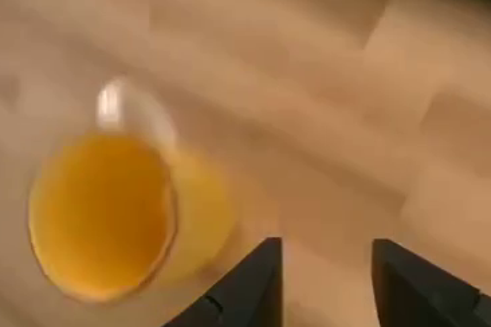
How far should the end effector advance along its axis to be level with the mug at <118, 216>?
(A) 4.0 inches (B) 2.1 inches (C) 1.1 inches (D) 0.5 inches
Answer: A
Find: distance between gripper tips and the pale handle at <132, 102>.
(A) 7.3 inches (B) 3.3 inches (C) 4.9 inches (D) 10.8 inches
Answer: D
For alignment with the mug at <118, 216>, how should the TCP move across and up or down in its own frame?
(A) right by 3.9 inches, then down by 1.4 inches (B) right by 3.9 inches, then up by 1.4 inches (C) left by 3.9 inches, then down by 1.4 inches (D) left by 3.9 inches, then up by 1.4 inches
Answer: C
